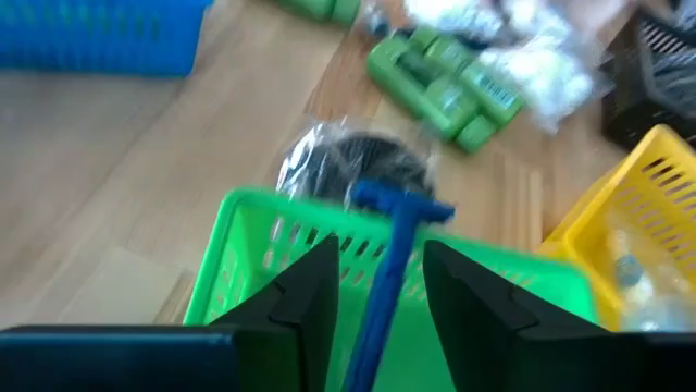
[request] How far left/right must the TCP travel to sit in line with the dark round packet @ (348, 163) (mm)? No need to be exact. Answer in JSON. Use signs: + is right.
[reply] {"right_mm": -11}
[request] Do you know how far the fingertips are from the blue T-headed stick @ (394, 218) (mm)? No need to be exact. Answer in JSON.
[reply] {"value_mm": 29}
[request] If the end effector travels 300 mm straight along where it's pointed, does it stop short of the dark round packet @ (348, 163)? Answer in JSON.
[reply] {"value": false}
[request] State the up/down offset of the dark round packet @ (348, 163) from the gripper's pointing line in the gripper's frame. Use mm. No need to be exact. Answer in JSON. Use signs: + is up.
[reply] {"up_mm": 4}
